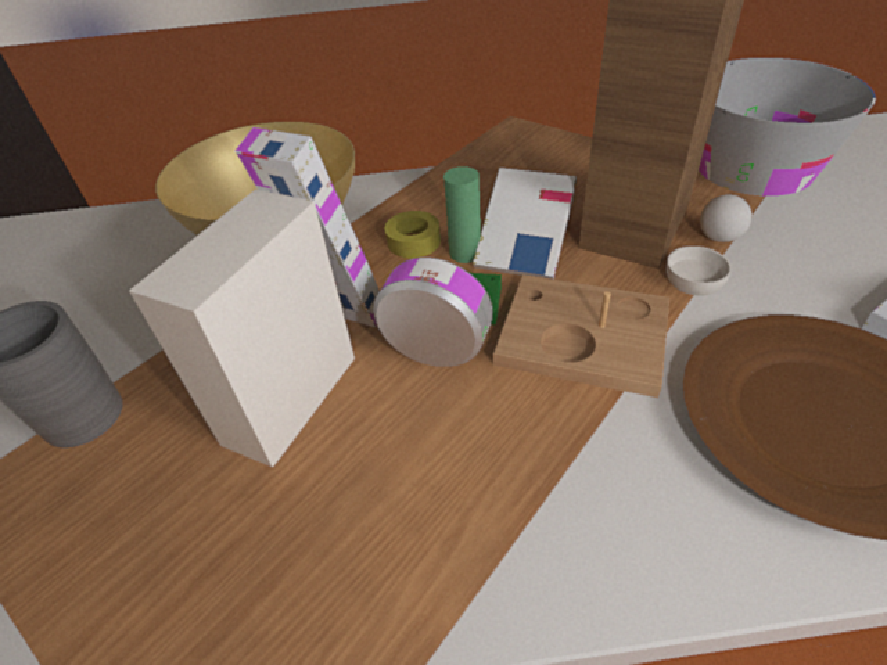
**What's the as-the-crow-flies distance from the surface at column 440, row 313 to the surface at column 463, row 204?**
13.7 cm

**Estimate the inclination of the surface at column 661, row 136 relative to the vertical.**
0 degrees

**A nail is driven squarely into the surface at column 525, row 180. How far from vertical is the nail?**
27 degrees

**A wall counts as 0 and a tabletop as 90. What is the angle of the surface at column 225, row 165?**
28 degrees

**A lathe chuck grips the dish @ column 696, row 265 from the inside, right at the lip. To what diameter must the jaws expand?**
4.8 cm

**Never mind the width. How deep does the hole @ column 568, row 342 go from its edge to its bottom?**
1.1 cm

